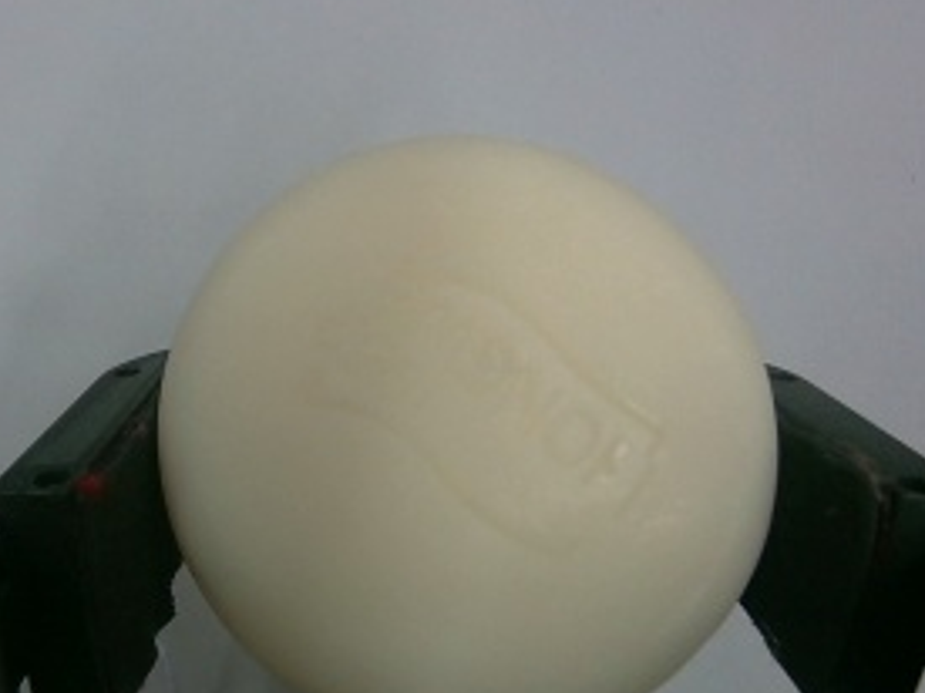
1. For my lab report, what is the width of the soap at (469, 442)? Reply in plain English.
It measures about 0.061 m.
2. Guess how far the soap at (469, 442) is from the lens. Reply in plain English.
Looks like 0.068 m.
